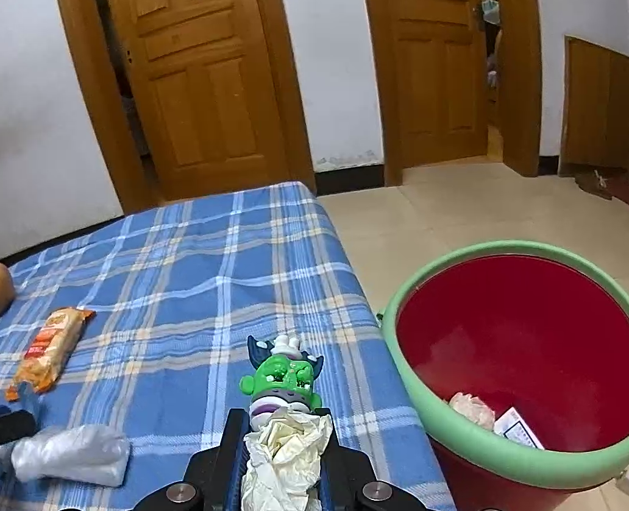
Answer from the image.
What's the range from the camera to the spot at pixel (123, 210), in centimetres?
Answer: About 175.7 cm.
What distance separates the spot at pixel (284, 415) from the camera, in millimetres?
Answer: About 98 mm.
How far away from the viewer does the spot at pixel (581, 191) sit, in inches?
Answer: About 69.0 in.
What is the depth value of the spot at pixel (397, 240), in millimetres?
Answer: About 1427 mm.
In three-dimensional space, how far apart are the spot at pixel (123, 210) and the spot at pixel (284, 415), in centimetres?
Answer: About 194.1 cm.
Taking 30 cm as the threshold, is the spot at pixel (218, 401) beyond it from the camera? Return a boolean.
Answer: False
